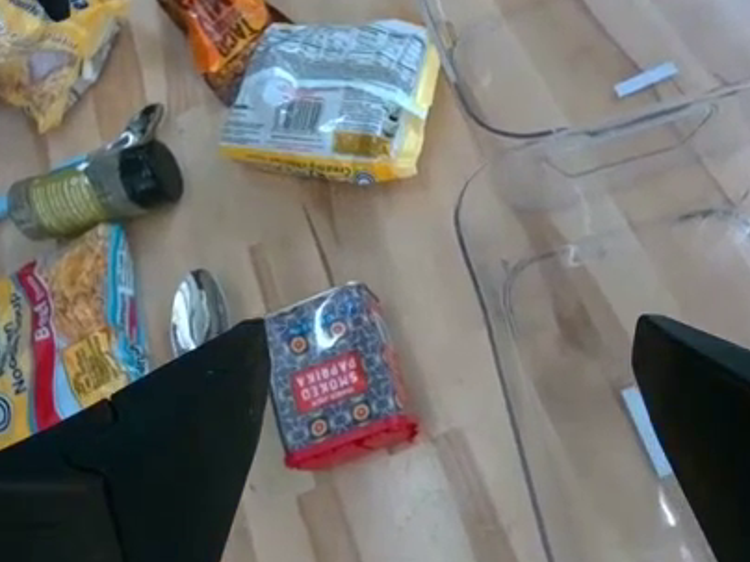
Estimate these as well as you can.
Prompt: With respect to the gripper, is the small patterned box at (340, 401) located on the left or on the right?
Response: Left.

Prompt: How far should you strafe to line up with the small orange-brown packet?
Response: Left: 159mm.

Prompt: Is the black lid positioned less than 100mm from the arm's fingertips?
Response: No.

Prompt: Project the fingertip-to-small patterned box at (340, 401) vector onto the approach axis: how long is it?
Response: 159mm.

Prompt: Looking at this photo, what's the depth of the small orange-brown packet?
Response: 451mm.

